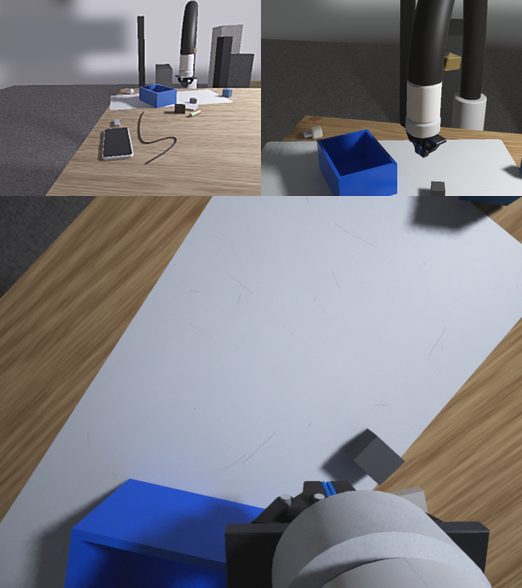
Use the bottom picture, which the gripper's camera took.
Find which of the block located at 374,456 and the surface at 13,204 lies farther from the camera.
the surface at 13,204
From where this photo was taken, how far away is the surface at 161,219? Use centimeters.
19.3 centimeters
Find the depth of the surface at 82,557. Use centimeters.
16.1 centimeters
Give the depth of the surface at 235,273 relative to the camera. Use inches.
7.7 inches
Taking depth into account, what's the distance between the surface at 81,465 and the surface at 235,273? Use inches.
7.4 inches
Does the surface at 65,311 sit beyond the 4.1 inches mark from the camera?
yes
